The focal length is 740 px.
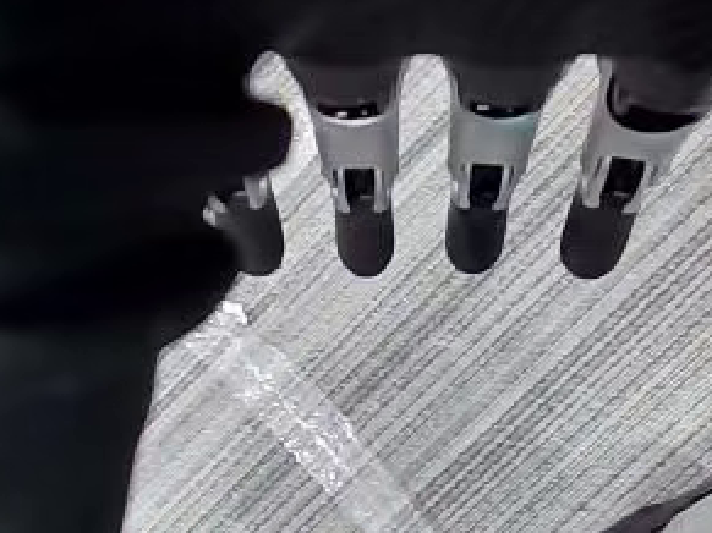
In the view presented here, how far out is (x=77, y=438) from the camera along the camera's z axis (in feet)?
0.193

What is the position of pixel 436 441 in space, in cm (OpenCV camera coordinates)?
(6.6, 14.1, 58.4)

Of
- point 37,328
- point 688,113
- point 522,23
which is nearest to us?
point 37,328

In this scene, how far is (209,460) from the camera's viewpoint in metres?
0.627

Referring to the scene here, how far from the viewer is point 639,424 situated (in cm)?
54.8

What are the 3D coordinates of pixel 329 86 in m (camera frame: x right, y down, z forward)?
(-0.004, -0.027, 0.123)

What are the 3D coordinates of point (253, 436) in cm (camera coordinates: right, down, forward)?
(-8.9, 14.6, 62.3)

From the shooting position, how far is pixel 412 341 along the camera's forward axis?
1.999 feet

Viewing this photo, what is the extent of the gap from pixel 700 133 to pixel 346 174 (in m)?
0.511

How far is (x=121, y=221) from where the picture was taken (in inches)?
2.19

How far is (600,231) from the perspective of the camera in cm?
16.6

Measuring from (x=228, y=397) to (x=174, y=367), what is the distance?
5.9cm

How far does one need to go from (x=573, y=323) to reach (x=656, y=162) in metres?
0.456

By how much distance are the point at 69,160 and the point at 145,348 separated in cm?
1.7

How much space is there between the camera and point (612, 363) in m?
0.564

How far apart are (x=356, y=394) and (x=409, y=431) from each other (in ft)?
0.181

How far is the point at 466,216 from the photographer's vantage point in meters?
0.177

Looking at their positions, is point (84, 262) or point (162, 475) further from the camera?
point (162, 475)

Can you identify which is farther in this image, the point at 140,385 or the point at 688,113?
the point at 688,113

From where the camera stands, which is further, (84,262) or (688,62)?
(688,62)

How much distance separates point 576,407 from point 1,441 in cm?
55.4

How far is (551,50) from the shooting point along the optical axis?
89 mm

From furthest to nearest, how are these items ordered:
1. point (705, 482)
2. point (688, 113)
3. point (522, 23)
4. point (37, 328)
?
point (705, 482)
point (688, 113)
point (522, 23)
point (37, 328)
